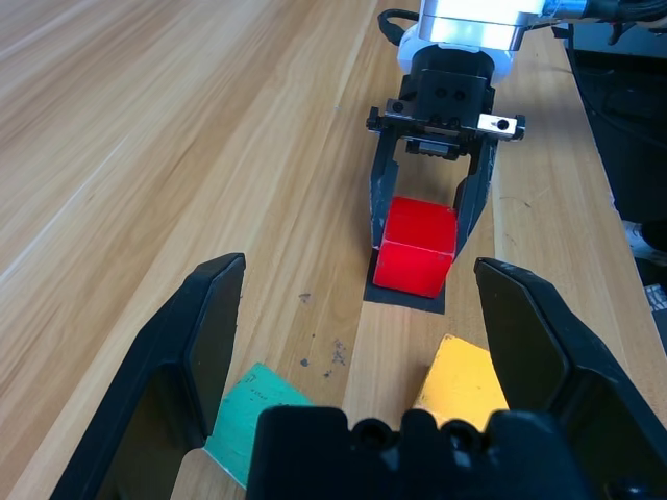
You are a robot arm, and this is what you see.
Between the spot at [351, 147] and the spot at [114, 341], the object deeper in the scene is the spot at [351, 147].
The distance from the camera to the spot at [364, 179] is 12.9 in.
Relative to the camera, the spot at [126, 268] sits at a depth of 10.6 in.
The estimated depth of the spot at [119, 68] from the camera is 17.3 in.
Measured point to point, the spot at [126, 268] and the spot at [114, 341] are 2.1 in apart.
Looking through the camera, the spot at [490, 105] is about 9.7 in away.
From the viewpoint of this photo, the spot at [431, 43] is 9.7 in away.
